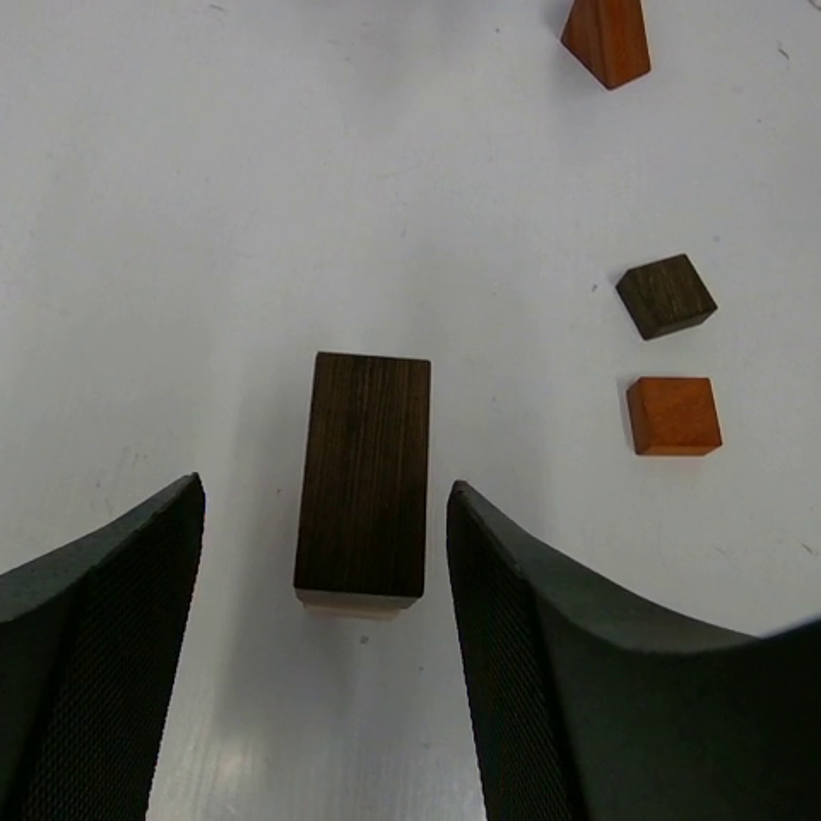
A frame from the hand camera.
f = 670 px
If you edit the photo so the orange cube at 674,416 and the tower trade places, would the orange cube at 674,416 then be on the left or right of the tower?
a: right
b: left
b

If you cut the photo vertically between the dark cube at 666,295 and the tower, would the tower be on the left-hand piece?
a: no
b: yes
b

A laser rangefinder at the camera fires one pulse that strikes both the orange cube at 674,416 and the tower. Does the reflection off the orange cube at 674,416 come back later?
a: yes
b: no
a

To push the orange cube at 674,416 away from the gripper, which side of it should your hand go on, left or right, as seen from the camera?
a: left
b: right
a

Suppose a depth-based mist overlay is applied to the picture. Which of the tower or the dark cube at 666,295 would be hidden more by the mist?
a: the dark cube
b: the tower
a

